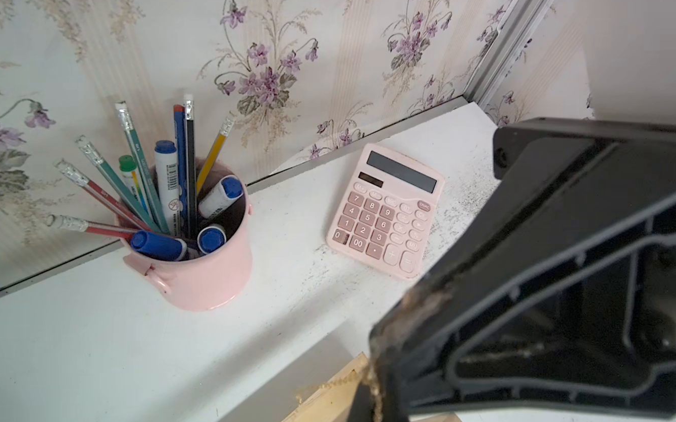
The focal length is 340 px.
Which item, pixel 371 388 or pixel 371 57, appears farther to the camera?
pixel 371 57

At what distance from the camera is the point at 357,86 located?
45.4 cm

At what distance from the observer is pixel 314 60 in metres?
0.38

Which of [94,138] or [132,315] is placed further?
[132,315]

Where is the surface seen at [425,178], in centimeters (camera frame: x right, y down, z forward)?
(11.9, -4.1, 44.5)

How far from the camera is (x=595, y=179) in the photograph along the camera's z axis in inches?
2.89

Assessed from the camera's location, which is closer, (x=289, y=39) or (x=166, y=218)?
(x=166, y=218)

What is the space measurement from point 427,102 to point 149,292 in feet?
1.60

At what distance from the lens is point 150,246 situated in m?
0.26

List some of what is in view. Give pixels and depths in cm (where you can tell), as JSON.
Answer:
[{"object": "pink calculator", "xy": [386, 212], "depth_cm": 42.8}, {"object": "pink pen cup", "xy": [214, 272], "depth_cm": 29.5}, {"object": "fine gold necklace", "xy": [377, 417]}]

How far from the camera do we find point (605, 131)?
8.8cm

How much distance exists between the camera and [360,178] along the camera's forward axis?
44.3 centimetres

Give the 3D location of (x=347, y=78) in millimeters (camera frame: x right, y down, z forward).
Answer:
(14, -159, 433)

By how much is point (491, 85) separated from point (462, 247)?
63.9cm

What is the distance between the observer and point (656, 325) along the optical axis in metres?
0.08

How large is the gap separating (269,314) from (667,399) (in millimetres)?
334

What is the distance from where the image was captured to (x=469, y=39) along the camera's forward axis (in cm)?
52.0

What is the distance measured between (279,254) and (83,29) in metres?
0.25
